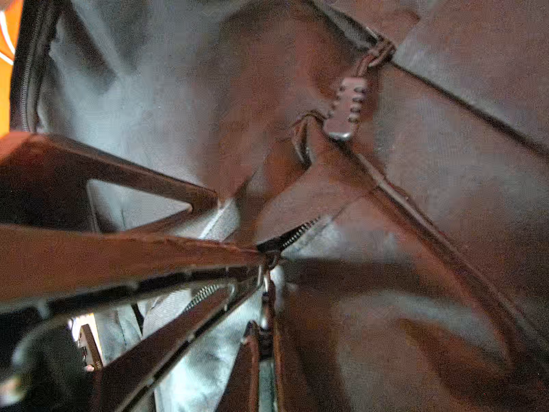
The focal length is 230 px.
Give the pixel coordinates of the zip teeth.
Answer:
(298, 232)

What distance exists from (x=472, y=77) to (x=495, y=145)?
0.81 inches

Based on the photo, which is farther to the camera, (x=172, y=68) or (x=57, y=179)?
(x=172, y=68)

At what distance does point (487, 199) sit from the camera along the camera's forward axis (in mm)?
73

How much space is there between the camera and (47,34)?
160 millimetres

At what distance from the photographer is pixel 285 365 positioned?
6.9 cm

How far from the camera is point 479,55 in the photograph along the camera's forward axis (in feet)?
0.229

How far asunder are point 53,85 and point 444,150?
0.262 m

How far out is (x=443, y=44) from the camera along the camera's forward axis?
7.4cm

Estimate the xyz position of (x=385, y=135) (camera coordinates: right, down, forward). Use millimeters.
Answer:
(40, -24, 84)

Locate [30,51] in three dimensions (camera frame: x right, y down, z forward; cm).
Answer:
(-18.1, -10.7, 16.2)

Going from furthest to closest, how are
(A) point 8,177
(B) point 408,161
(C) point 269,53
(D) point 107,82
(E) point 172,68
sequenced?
(D) point 107,82
(E) point 172,68
(C) point 269,53
(B) point 408,161
(A) point 8,177

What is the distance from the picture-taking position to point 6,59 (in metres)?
0.356

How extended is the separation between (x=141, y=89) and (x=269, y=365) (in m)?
0.179

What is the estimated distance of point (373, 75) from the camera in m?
0.084

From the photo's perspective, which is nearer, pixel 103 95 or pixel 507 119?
pixel 507 119

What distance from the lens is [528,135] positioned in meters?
0.069
